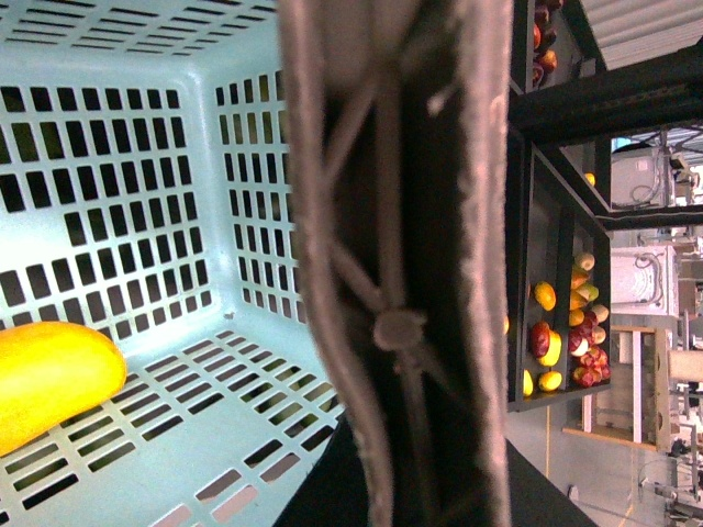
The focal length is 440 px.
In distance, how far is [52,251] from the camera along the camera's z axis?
26.6 cm

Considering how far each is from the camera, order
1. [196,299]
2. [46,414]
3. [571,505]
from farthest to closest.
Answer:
1. [196,299]
2. [46,414]
3. [571,505]

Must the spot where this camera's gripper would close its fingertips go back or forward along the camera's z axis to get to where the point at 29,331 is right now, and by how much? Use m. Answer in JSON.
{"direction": "forward", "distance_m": 0.131}

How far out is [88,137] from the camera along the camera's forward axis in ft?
0.883

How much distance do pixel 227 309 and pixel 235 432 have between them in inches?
5.02

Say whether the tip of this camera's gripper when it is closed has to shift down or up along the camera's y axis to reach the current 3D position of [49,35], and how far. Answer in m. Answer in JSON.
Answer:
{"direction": "up", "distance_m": 0.138}

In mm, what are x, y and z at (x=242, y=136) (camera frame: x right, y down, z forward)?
(-75, -92, 303)

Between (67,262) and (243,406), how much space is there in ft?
0.470

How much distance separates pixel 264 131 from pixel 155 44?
78 mm

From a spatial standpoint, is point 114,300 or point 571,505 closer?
point 571,505

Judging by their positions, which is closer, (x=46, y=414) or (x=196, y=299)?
(x=46, y=414)

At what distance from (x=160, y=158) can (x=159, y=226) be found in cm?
4.8

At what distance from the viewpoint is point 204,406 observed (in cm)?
28.0

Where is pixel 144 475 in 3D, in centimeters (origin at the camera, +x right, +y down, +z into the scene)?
(-10.8, 10.8, 22.8)

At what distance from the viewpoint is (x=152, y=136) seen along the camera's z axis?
0.298m

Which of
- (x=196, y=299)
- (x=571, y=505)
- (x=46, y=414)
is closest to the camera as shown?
(x=571, y=505)

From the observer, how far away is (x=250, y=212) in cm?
32.2

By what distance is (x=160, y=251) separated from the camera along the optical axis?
31.9 cm

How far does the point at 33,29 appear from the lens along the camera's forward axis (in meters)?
0.211

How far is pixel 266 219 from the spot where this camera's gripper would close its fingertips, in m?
0.231

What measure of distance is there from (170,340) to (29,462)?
0.116 metres

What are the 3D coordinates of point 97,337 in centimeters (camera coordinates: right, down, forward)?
(-15.0, 4.0, 25.7)

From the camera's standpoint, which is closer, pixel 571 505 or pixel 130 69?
pixel 571 505

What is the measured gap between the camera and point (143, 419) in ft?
0.878

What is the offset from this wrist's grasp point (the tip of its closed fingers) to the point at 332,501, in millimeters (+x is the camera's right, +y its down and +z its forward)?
(-13, 12, -44)

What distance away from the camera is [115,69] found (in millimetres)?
271

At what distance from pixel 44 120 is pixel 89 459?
0.193 metres
